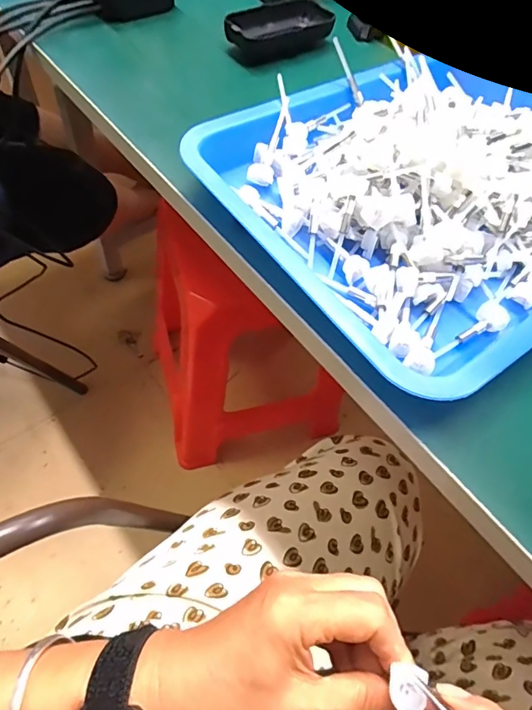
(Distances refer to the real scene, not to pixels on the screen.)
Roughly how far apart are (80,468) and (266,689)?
2.909ft

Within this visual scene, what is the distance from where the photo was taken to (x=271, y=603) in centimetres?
22.1

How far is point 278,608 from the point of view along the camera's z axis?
218mm

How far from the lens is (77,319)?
124.0cm

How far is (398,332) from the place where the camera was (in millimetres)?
290

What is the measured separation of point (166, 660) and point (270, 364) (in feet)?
3.007

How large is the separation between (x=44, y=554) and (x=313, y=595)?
84.2 cm

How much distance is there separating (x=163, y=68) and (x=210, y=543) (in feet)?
1.465

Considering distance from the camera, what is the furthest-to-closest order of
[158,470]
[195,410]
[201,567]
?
1. [158,470]
2. [195,410]
3. [201,567]

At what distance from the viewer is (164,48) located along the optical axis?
1.530 ft

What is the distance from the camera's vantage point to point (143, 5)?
1.585 ft

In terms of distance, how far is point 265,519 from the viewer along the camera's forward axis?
451mm

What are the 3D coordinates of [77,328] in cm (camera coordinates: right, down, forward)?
(-49.8, -7.0, 125.5)

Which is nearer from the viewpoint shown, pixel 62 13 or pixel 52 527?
pixel 52 527

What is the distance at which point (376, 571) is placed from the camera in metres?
0.462

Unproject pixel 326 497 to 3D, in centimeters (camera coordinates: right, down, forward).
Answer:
(6.1, 14.3, 47.8)

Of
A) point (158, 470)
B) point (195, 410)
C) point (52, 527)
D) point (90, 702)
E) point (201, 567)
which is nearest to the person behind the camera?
point (90, 702)

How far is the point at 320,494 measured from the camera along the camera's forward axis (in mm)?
479

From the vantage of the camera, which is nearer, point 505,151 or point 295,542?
point 505,151

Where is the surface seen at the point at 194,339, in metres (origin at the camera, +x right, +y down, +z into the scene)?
(-0.102, -0.022, 0.679)

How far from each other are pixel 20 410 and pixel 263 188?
902 mm

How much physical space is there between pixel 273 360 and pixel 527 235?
2.685 ft

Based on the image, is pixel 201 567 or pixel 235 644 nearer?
pixel 235 644
